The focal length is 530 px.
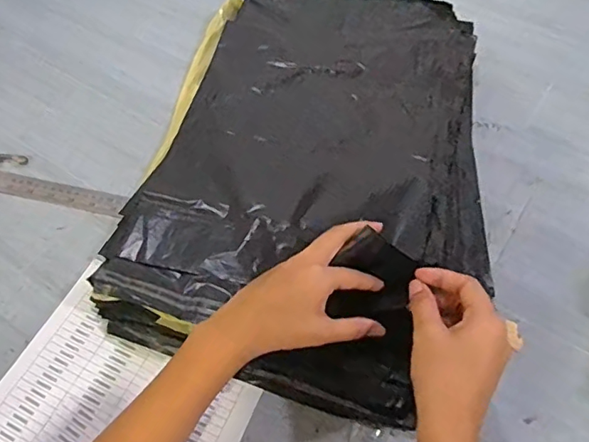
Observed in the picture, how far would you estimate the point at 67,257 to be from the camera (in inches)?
20.42

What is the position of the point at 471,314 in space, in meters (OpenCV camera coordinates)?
(0.122, 0.065, 0.384)

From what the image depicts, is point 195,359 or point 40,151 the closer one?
point 195,359

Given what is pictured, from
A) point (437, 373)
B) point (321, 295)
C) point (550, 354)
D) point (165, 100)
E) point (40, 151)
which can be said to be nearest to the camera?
point (437, 373)

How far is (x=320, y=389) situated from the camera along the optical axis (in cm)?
43.8

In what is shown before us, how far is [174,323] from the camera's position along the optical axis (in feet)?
1.475

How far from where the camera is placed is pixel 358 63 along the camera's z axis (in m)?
0.671

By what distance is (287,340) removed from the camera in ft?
1.284

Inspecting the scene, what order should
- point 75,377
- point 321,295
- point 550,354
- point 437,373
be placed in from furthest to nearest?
point 550,354 > point 75,377 > point 321,295 > point 437,373

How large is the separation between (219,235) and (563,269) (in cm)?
33.8

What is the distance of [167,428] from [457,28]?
619mm

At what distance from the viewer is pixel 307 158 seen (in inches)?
22.06

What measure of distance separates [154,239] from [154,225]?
0.018m

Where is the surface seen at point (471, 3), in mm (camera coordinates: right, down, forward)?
(269, -334, 853)

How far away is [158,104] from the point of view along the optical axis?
676 mm

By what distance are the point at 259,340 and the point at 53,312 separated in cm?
22.4

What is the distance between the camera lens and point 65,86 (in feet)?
2.193

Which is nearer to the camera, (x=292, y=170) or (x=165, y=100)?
(x=292, y=170)

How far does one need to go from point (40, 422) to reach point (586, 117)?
2.313 ft

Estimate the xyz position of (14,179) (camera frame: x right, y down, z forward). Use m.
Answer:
(-0.325, -0.048, 0.575)

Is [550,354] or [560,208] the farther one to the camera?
[560,208]

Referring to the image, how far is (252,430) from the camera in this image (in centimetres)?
42.7

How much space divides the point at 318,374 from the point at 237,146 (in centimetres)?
25.9
